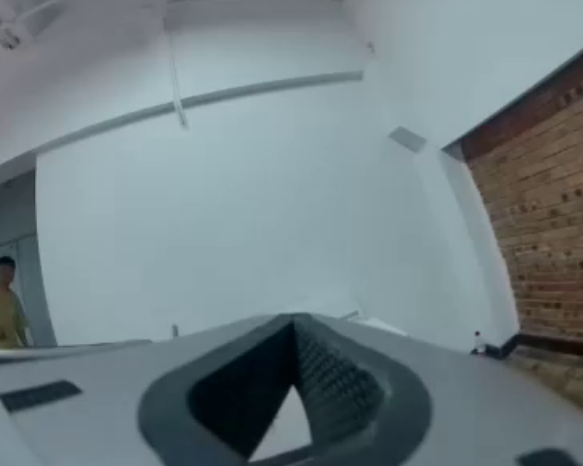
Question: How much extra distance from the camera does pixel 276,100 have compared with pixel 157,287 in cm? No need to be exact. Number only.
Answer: 18

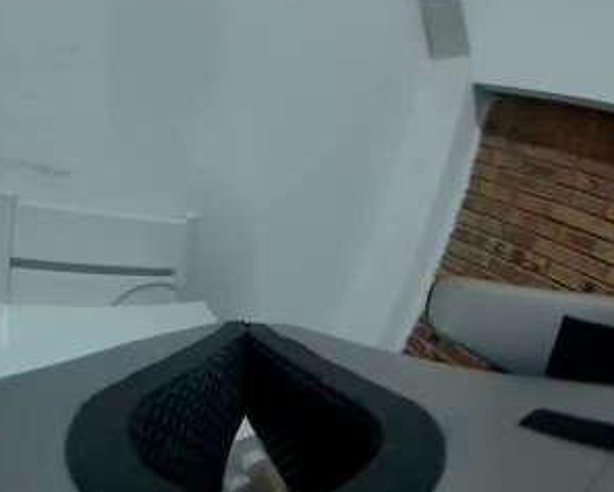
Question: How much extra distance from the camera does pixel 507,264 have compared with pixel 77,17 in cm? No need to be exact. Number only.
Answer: 72

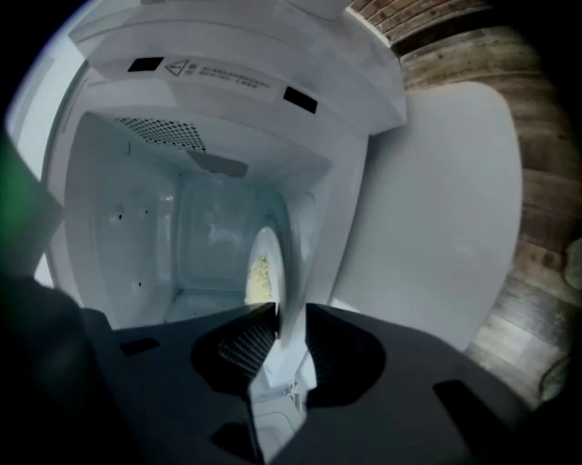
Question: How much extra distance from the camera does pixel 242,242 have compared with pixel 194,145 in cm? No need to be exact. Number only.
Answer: 19

